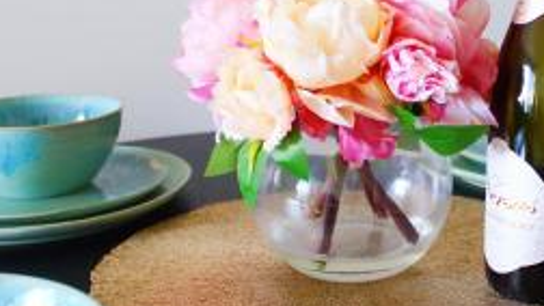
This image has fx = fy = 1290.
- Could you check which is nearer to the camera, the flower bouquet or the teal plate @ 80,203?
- the flower bouquet
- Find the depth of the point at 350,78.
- 791 millimetres
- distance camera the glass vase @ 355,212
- 901 millimetres
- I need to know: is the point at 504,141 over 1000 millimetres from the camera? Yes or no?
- no
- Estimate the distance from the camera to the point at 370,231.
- 898 millimetres
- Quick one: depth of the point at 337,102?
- 790 millimetres
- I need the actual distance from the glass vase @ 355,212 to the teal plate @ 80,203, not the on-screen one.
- 224 millimetres
